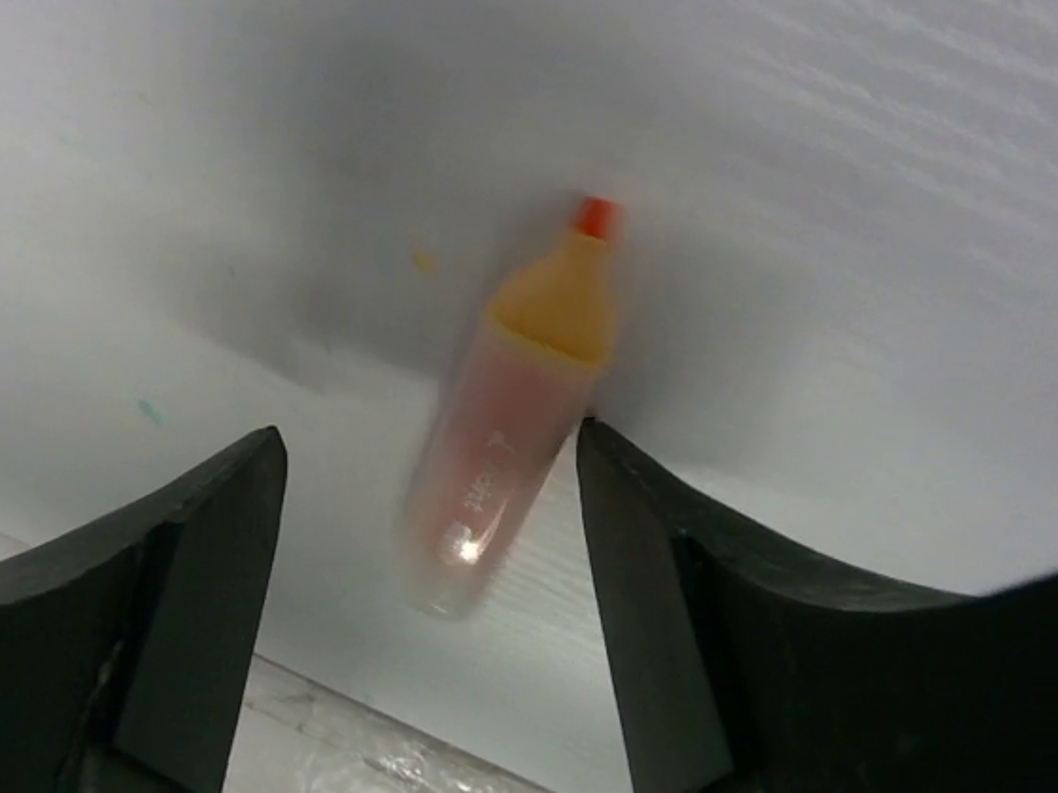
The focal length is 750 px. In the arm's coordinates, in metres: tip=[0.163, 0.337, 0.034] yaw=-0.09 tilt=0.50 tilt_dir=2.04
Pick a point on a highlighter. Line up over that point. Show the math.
Highlighter: pixel (548, 331)
Where the gripper would land: (436, 431)
Error right in the picture ≈ 0.023 m
Error up in the picture ≈ 0.027 m
Picture right, in the arm's axes = (cos(yaw), sin(yaw)) = (cos(-0.09), sin(-0.09)) = (0.996, -0.090)
Picture up, in the arm's axes = (-sin(yaw), cos(yaw)) = (0.090, 0.996)
Move = error right * picture right + error up * picture up = 0.023 * (0.996, -0.090) + 0.027 * (0.090, 0.996) = (0.025, 0.025) m
Goal = tip + move = (0.163, 0.337) + (0.025, 0.025) = (0.188, 0.362) m
Distance to move = sqrt(0.025^2 + 0.025^2) = 0.035 m
Already lined up (within 0.02 m)? 0.035 >= 0.02, so no
